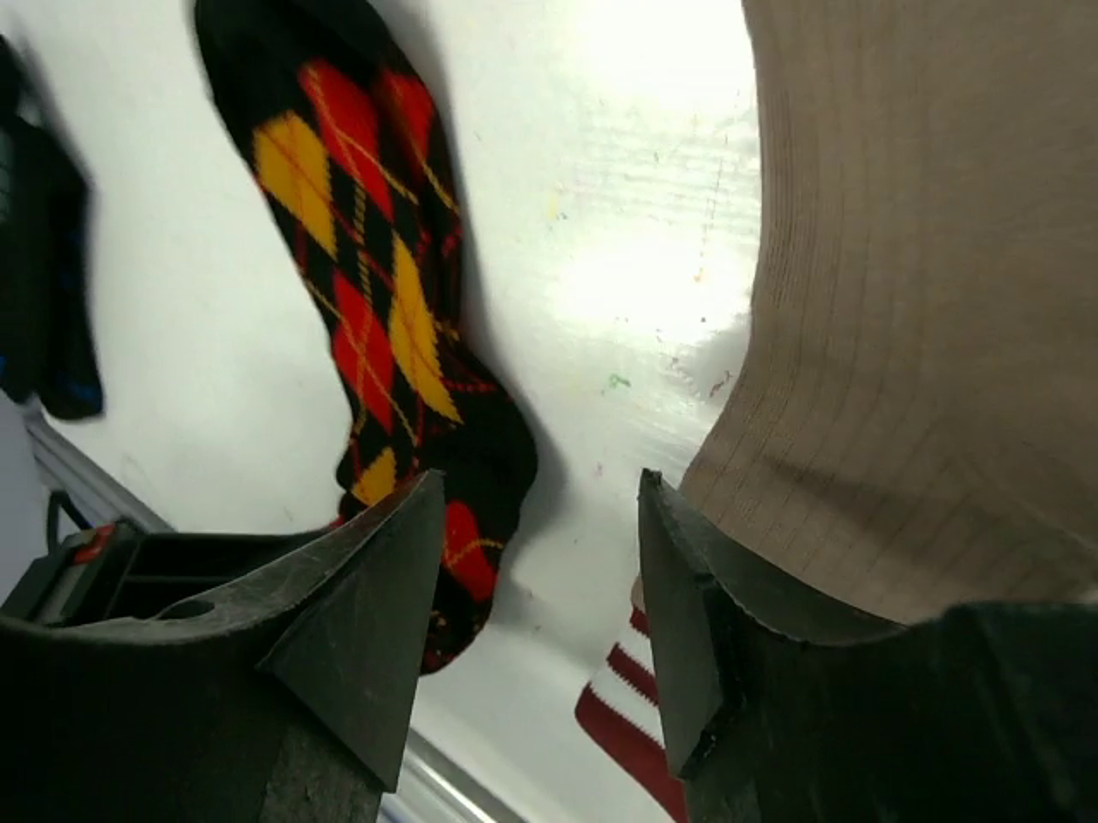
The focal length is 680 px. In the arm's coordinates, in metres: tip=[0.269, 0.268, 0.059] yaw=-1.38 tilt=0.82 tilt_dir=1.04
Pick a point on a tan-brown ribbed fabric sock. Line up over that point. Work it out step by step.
Tan-brown ribbed fabric sock: at (901, 450)
Where the gripper would land: (655, 426)
Gap right in the image ≈ 0.062 m
Gap up in the image ≈ 0.012 m (as if seen from straight overhead; perspective puts the point's pixel below the landing spot)
Image right, in the arm's axes = (cos(yaw), sin(yaw)) = (cos(-1.38), sin(-1.38)) = (0.190, -0.982)
Image up, in the arm's axes = (-sin(yaw), cos(yaw)) = (0.982, 0.190)
Move = gap right × image right + gap up × image up = 0.062 × (0.190, -0.982) + 0.012 × (0.982, 0.190) = (0.024, -0.059) m
Goal = tip + move = (0.269, 0.268) + (0.024, -0.059) = (0.293, 0.209) m
Distance to move = √(0.024² + (-0.059)²) = 0.064 m
Already lined up (within 0.02 m)? 0.064 ≥ 0.02, so no
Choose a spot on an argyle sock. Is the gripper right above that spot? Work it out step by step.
Argyle sock: at (330, 115)
Where the gripper would land: (655, 426)
Gap right in the image ≈ -0.098 m
Gap up in the image ≈ 0.080 m
Image right, in the arm's axes = (cos(yaw), sin(yaw)) = (cos(-1.38), sin(-1.38)) = (0.190, -0.982)
Image up, in the arm's axes = (-sin(yaw), cos(yaw)) = (0.982, 0.190)
Move = gap right × image right + gap up × image up = -0.098 × (0.190, -0.982) + 0.080 × (0.982, 0.190) = (0.060, 0.111) m
Goal = tip + move = (0.269, 0.268) + (0.060, 0.111) = (0.329, 0.379) m
Distance to move = √(0.060² + 0.111²) = 0.126 m
Lined up (within 0.02 m)? 0.126 ≥ 0.02, so no
